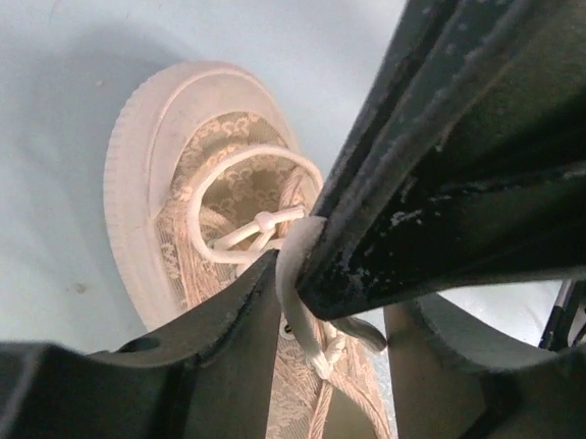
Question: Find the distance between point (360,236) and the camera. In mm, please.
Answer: 72 millimetres.

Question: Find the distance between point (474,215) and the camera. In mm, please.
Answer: 70 millimetres.

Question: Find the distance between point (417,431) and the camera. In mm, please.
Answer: 81 millimetres.

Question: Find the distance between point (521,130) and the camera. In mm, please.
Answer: 59 millimetres.

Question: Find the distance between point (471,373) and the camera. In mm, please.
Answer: 49 millimetres.

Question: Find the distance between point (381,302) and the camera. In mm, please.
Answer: 84 millimetres.

